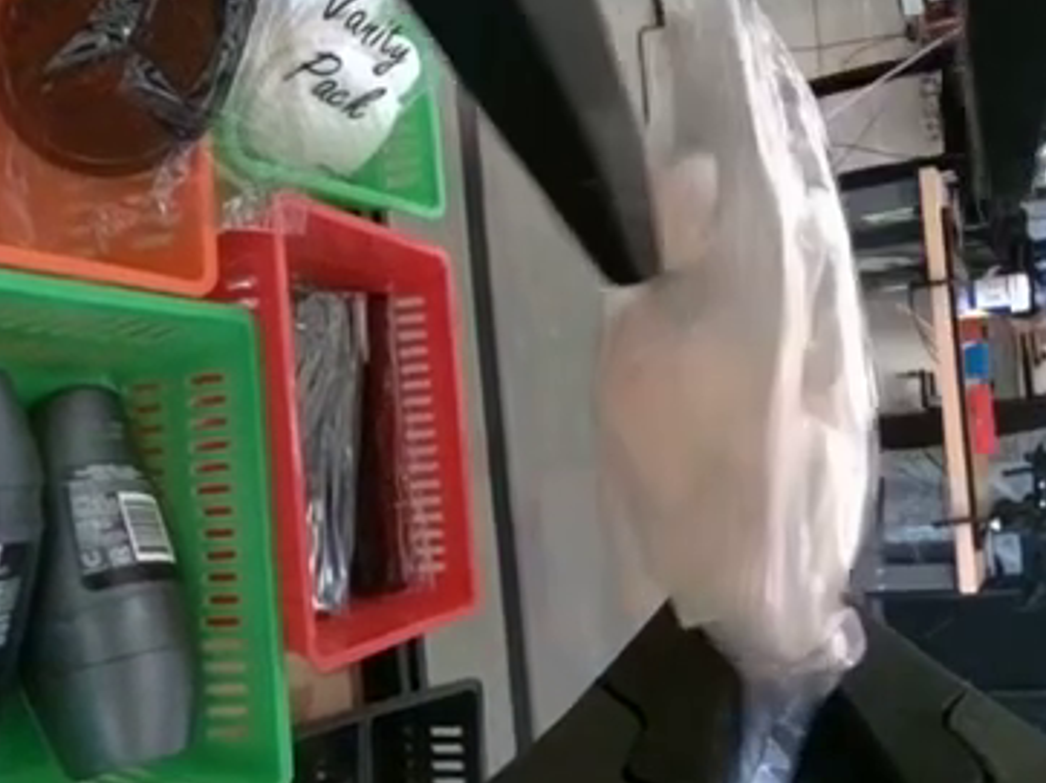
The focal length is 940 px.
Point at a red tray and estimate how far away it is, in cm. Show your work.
Position in the image: (327, 252)
Edges: (317, 202), (405, 638)
Size in pixels = √((405 − 317)² + (638 − 202)²) = 445 px
Real size ≈ 15.6 cm
Distance from the camera = focal length × real size ÷ size in pixels = 940 × 15.6 ÷ 445 = 33.0 cm
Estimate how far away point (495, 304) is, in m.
2.049
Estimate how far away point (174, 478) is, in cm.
29.5
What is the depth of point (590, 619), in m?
2.316
